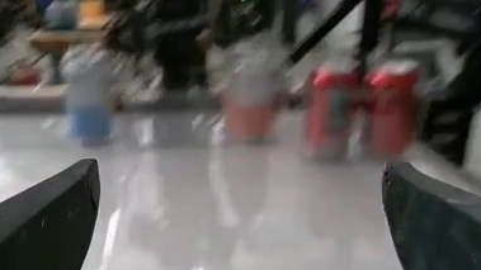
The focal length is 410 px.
Input: Let me know the length of the red can near (392, 80). Report lengths in inches.
Output: ~4.9 inches
Input: I'm curious how wide the red can near (392, 80) is. Report lengths in inches.
Output: ~2.4 inches
